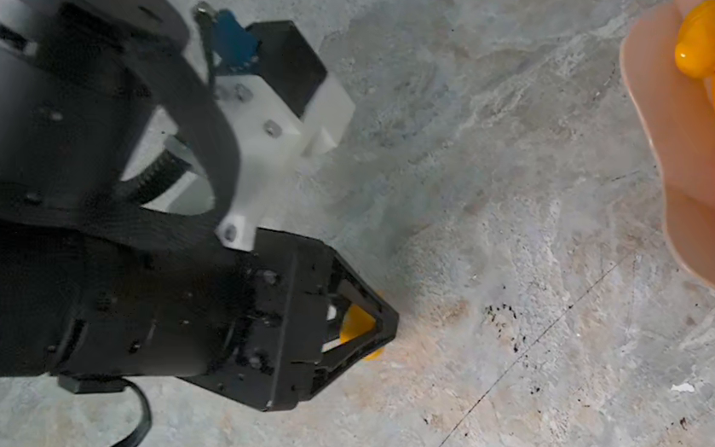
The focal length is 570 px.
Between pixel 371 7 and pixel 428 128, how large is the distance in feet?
0.341

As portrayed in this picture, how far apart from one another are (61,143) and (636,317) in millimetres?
242

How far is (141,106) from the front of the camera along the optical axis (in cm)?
18.7

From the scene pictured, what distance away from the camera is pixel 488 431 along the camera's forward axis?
30.4 centimetres

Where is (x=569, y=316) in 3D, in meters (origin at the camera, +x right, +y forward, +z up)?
(0.115, 0.297, -0.046)

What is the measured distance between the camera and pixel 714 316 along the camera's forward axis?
253mm

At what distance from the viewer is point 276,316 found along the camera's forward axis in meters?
0.244

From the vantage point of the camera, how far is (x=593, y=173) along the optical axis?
0.315 meters

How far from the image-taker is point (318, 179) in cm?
42.6

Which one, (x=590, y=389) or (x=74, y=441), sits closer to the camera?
(x=590, y=389)

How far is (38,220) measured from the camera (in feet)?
0.615

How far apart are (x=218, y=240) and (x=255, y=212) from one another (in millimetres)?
18

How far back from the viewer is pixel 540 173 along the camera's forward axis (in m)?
0.334

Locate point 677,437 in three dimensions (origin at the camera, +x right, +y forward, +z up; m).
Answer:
(0.155, 0.246, -0.098)

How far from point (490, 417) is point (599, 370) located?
0.220 feet

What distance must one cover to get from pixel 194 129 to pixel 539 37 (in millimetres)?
250

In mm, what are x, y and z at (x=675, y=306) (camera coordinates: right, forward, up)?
(162, 266, -38)

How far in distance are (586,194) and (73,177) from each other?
23.6 centimetres

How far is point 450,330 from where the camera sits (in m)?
0.337
